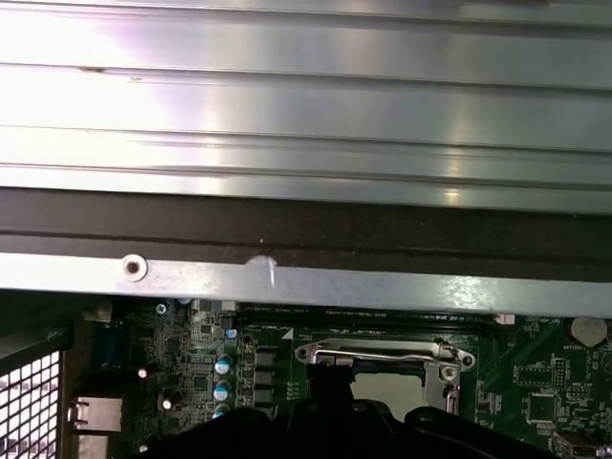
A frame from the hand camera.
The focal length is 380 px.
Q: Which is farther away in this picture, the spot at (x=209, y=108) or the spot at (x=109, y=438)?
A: Looks like the spot at (x=209, y=108).
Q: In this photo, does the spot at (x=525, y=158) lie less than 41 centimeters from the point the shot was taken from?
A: Yes.
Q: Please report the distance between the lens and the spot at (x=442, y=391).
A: Close to 20.9 centimeters.
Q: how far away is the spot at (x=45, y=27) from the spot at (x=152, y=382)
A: 22.4 centimeters
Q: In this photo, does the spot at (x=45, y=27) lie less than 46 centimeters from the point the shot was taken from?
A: Yes.
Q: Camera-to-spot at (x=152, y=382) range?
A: 21.6 centimeters or so.
